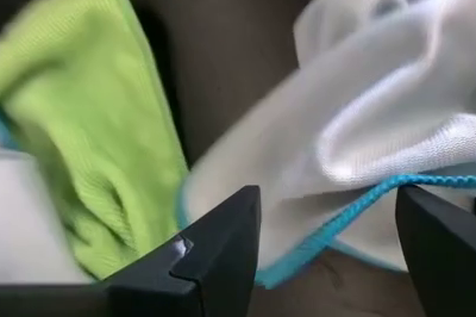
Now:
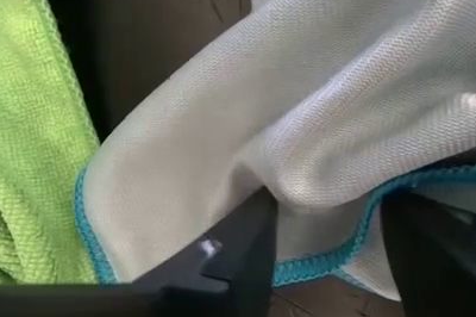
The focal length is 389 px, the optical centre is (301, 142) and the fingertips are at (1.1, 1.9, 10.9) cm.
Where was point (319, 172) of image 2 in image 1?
[350, 164]
